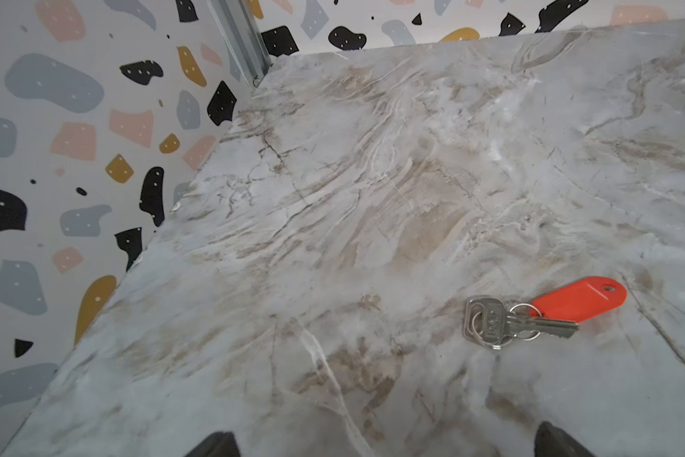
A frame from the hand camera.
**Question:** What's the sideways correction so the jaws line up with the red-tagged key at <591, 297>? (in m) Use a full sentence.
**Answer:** The lateral offset of the red-tagged key at <591, 297> from the gripper fingertips is 0.105 metres to the right.

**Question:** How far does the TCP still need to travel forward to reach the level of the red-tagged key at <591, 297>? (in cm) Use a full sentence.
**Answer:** Ignoring sideways offset, the red-tagged key at <591, 297> is ahead of the fingertips along the approach axis by 7.5 centimetres.

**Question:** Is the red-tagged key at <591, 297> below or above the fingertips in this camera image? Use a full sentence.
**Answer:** The red-tagged key at <591, 297> appears above the fingertips in the camera image.

